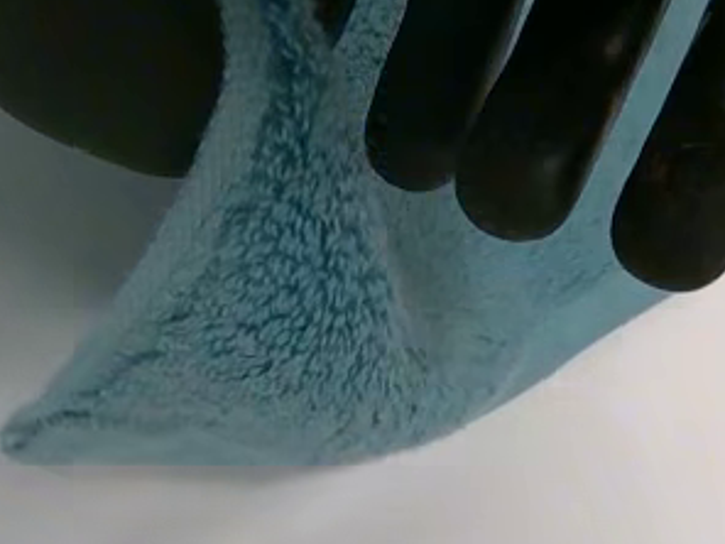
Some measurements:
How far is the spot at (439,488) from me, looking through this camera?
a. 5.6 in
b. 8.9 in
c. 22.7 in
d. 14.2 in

b

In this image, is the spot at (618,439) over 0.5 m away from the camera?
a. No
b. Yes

a

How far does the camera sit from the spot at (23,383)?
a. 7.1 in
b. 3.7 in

a

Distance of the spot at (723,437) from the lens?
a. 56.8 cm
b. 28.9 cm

b

